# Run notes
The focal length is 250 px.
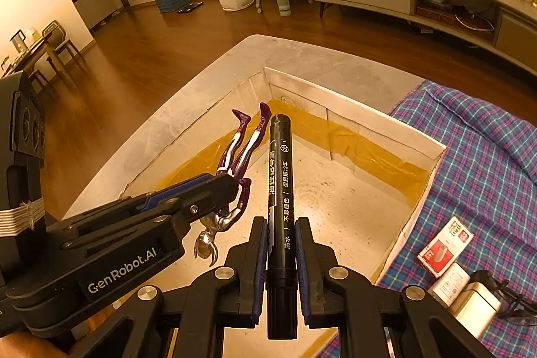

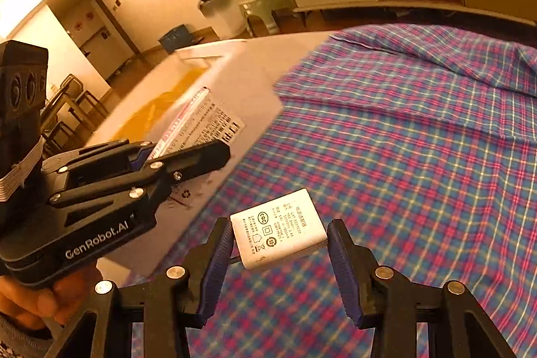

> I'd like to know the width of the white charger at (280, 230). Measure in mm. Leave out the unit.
41
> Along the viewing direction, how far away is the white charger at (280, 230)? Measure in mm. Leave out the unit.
115
